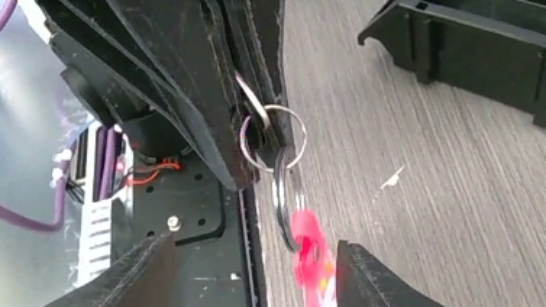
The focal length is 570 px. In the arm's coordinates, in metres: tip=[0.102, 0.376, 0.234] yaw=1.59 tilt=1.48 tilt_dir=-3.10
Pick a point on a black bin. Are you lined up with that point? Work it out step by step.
Black bin: pixel (532, 0)
Spot straight below the gripper: (252, 253)
Offset right in the image ≈ 0.168 m
Offset up in the image ≈ 0.299 m
Image right, in the arm's axes = (cos(yaw), sin(yaw)) = (cos(1.59), sin(1.59)) = (-0.019, 1.000)
Image up, in the arm's axes = (-sin(yaw), cos(yaw)) = (-1.000, -0.019)
Move = offset right * image right + offset up * image up = 0.168 * (-0.019, 1.000) + 0.299 * (-1.000, -0.019) = (-0.302, 0.162) m
New position = tip + move = (0.102, 0.376) + (-0.302, 0.162) = (-0.200, 0.538) m
Length of the move = sqrt((-0.302)^2 + 0.162^2) = 0.343 m
Lined up (within 0.02 m)? 0.343 >= 0.02, so no
